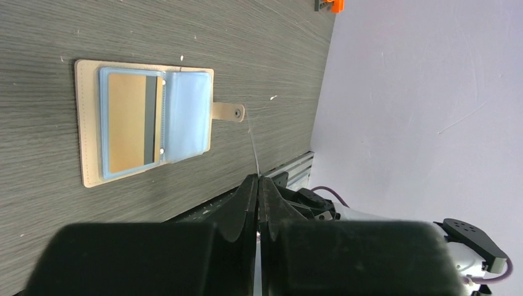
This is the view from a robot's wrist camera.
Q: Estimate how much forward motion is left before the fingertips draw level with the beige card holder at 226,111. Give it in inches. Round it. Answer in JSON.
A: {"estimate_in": 7}
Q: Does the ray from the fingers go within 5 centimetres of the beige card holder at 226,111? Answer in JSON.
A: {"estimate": false}
